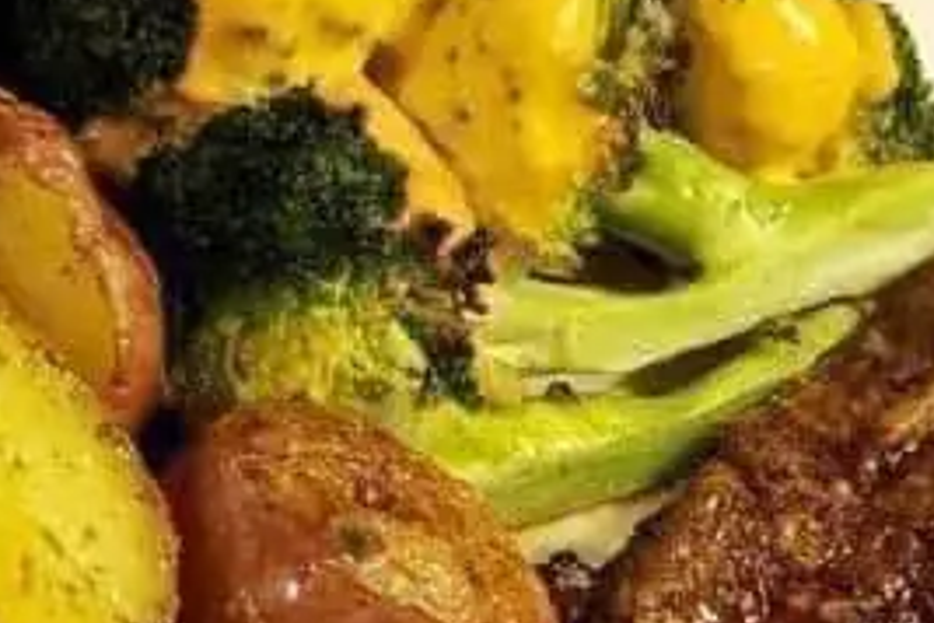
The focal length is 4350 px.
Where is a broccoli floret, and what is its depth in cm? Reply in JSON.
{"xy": [397, 313], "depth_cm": 44.8}
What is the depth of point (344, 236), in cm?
43.9
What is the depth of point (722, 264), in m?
0.490
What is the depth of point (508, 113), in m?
0.469
